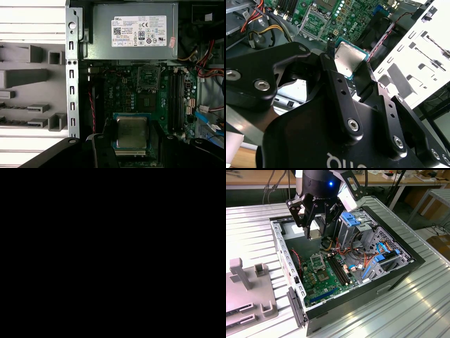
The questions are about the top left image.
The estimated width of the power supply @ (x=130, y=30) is 0.079 m.
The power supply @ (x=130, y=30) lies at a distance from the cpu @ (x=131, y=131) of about 0.136 m.
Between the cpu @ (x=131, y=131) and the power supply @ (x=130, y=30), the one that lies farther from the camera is the power supply.
